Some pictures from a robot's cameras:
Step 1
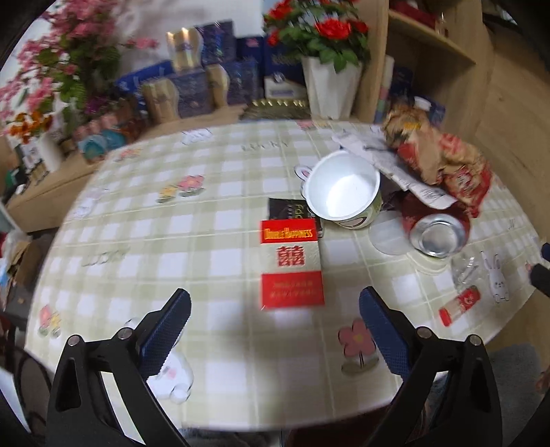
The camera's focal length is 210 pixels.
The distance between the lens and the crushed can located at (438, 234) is 0.17 meters.
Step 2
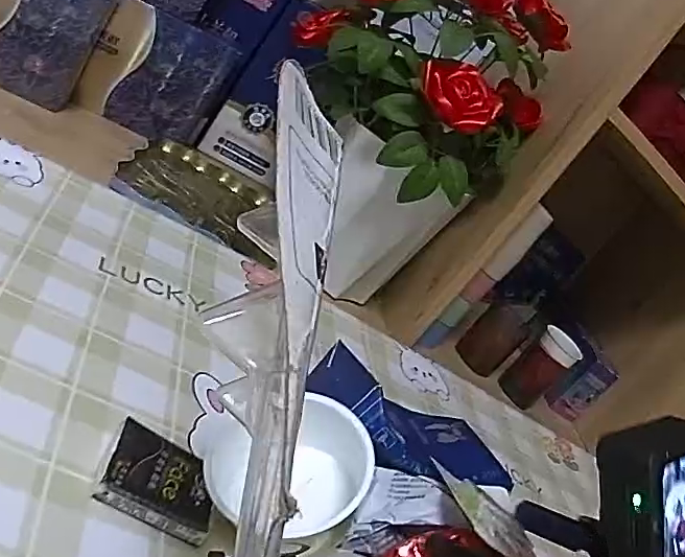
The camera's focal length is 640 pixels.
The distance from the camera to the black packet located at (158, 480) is 0.31 meters.
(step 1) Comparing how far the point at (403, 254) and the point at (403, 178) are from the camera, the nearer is the point at (403, 178).
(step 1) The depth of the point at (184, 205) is 0.29 meters.
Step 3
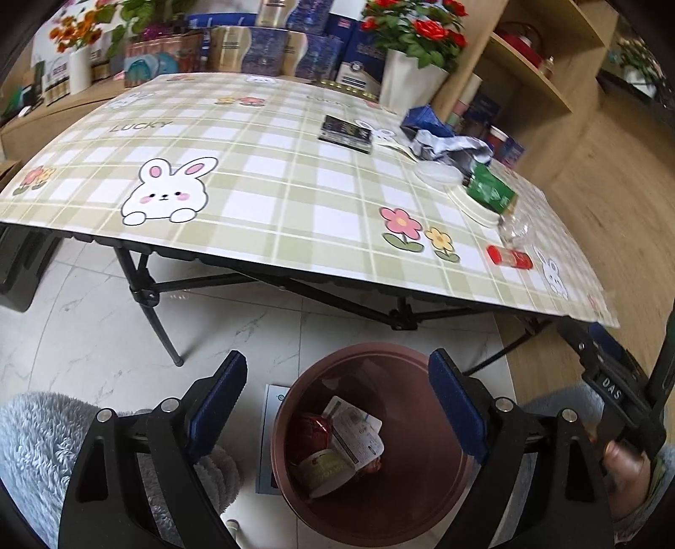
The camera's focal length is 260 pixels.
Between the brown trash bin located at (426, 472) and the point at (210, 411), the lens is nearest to the point at (210, 411).
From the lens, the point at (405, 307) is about 0.40 meters away.
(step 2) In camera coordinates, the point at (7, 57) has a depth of 0.67 meters.
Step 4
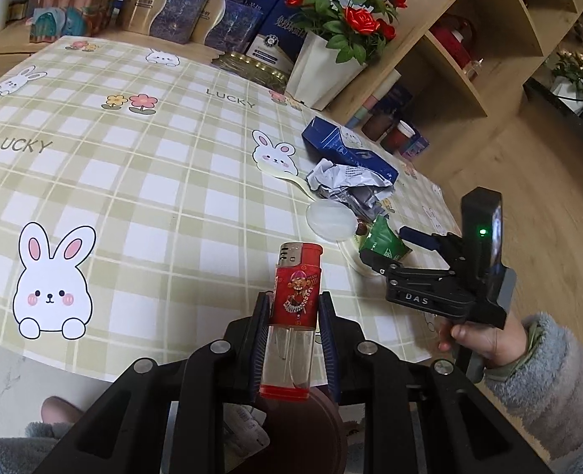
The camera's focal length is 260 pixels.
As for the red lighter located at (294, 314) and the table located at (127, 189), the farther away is the table.
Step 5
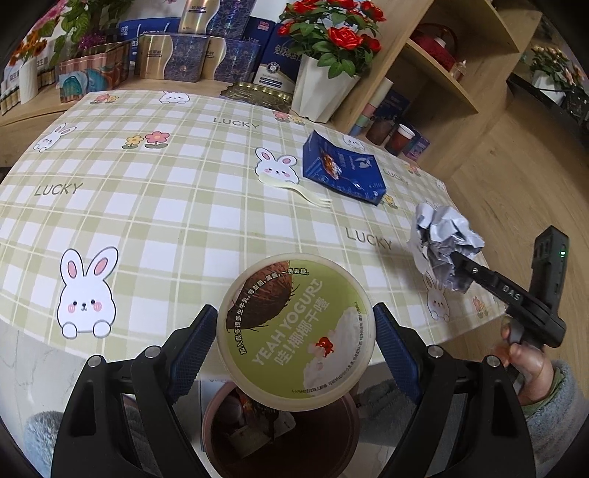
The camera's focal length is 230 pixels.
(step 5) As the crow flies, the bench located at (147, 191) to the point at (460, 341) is 1.03 meters.
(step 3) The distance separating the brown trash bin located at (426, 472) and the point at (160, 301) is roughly 0.71 meters.
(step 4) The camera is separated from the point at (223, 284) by 0.21 meters.
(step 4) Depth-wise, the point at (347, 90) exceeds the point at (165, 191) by 0.40 meters.
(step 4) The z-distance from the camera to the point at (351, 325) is 0.10 meters.
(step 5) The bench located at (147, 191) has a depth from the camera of 0.23 meters.
